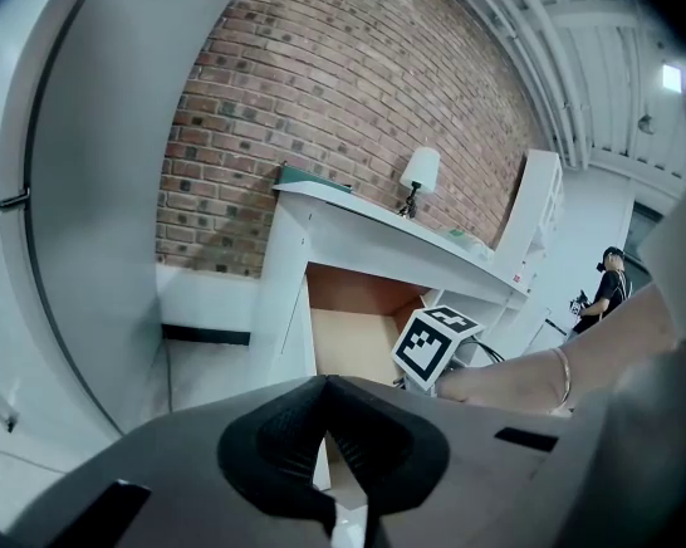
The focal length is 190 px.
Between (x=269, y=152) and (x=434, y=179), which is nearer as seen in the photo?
(x=269, y=152)

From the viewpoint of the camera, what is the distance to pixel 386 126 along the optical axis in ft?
2.485

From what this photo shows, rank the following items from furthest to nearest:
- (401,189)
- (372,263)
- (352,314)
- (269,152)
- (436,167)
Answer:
(401,189) > (436,167) > (269,152) > (352,314) > (372,263)

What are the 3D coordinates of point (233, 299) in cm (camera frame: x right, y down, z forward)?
(-49.5, 11.3, 76.6)

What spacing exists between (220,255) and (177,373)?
568 millimetres

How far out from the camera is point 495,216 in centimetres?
143.3

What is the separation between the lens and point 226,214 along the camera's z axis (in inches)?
25.56

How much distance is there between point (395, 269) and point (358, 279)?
0.077 metres

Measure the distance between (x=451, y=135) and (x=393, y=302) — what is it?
1128 millimetres

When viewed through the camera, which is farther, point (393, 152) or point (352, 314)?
point (393, 152)

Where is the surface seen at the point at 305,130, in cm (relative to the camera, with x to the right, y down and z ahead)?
(-13.5, -56.8, 64.0)

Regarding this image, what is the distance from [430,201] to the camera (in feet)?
3.450

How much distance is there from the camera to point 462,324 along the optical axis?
0.552 ft

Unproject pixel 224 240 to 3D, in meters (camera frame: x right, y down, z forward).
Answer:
(-0.480, -0.142, 0.683)

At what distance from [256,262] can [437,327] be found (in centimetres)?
78.0

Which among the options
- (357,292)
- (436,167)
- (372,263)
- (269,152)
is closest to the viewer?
(372,263)

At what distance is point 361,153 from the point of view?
77.3 cm

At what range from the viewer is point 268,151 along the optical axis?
2.033 ft

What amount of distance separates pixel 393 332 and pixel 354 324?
117mm

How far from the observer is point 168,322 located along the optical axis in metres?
0.655

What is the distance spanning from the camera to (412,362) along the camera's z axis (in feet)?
0.561

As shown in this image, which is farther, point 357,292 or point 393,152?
point 393,152

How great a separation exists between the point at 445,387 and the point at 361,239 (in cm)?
20.2
